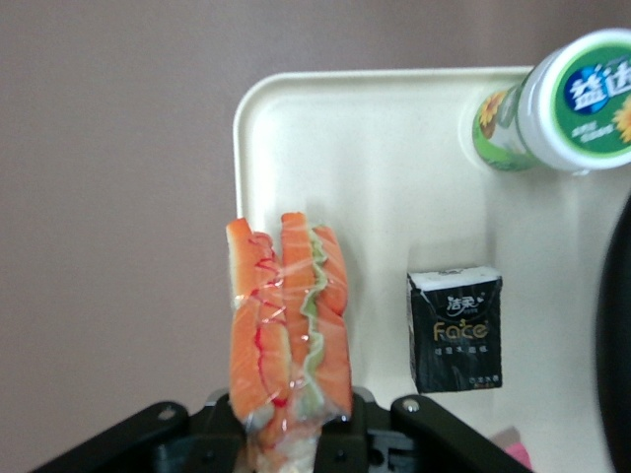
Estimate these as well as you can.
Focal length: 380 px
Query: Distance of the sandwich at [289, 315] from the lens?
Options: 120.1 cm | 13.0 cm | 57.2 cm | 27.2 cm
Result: 13.0 cm
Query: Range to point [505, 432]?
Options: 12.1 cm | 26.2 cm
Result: 26.2 cm
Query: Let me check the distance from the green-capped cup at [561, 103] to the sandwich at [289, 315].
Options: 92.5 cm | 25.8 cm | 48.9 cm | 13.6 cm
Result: 13.6 cm
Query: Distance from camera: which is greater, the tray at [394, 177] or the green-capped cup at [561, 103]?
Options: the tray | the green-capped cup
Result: the tray
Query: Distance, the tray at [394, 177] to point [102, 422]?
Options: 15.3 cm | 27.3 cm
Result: 27.3 cm
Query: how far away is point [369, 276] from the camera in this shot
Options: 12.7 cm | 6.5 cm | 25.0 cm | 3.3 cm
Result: 25.0 cm
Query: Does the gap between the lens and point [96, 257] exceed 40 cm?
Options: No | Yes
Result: No
